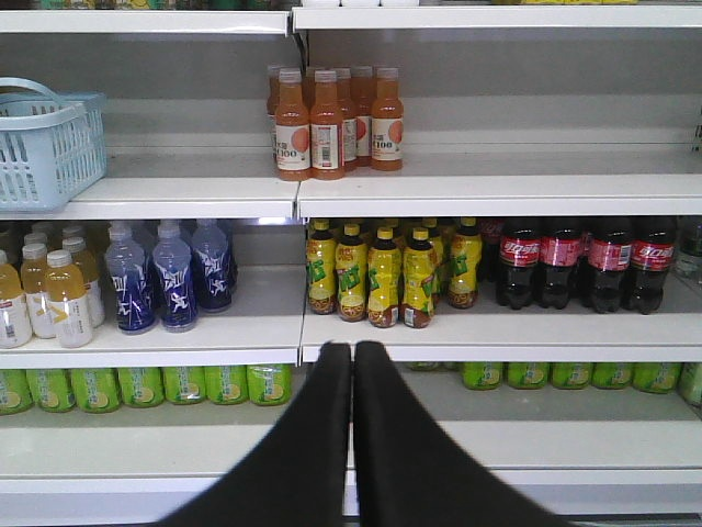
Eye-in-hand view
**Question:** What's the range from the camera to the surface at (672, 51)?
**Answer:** 116.0 centimeters

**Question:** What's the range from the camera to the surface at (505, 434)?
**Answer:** 117.9 centimeters

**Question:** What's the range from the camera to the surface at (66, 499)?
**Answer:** 111.4 centimeters

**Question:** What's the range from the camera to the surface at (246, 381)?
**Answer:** 127.0 centimeters

